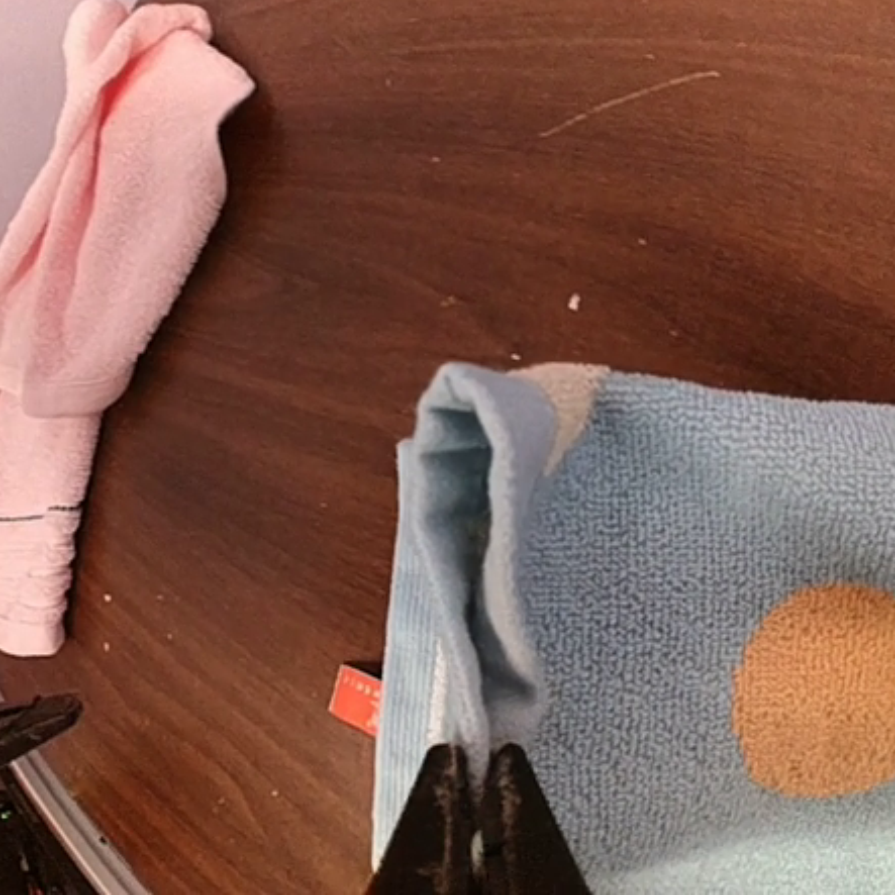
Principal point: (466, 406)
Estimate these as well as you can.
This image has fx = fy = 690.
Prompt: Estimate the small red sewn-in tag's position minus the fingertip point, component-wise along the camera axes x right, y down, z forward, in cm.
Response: (-3.5, 3.4, 9.9)

